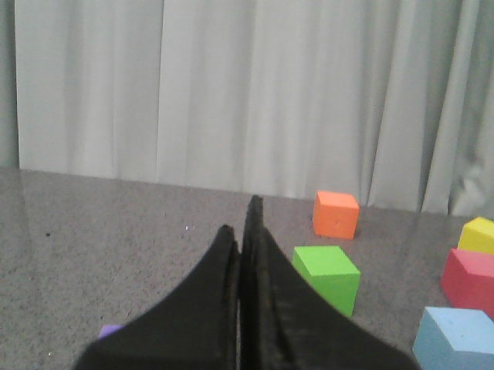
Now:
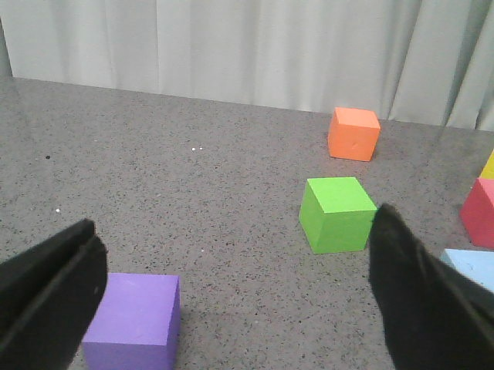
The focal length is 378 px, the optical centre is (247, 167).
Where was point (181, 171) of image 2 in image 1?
[174, 247]
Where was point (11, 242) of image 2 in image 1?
[8, 308]
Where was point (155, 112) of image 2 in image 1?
[151, 197]
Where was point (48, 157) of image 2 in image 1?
[48, 235]
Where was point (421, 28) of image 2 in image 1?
[386, 125]
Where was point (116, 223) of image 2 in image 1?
[111, 291]
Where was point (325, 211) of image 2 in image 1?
[312, 274]
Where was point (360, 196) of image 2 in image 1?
[344, 262]
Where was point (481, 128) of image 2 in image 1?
[453, 213]
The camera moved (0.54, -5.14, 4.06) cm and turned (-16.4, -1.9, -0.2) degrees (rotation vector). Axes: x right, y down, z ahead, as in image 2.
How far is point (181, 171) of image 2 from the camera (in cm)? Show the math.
Same point in image 1: (174, 247)
Lens distortion: small
Corrected for the turn = (174, 247) rotated by (16.4, 1.9, 0.2) degrees = (188, 137)
Disparity in y = 137 - 171 = -34 px
Pixels from centre = 137 - 167 = -30 px
Depth = (focal length * move down - pixels from centre * move ahead) / disparity = (378 * (-5.14) - (-30) * 4.06) / (-34) = (-1942.92 - (-121.8)) / (-34) = -1821.12 / (-34) = 53.6 cm
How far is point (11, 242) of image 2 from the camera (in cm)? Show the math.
Same point in image 1: (8, 308)
Lens distortion: small
Corrected for the turn = (8, 308) rotated by (16.4, 1.9, 0.2) degrees = (38, 192)
Disparity in y = 192 - 242 = -50 px
Pixels from centre = 192 - 167 = 25 px
Depth = (focal length * move down - pixels from centre * move ahead) / disparity = (378 * (-5.14) - 25 * 4.06) / (-50) = (-1942.92 - 101.5) / (-50) = -2044.42 / (-50) = 40.9 cm
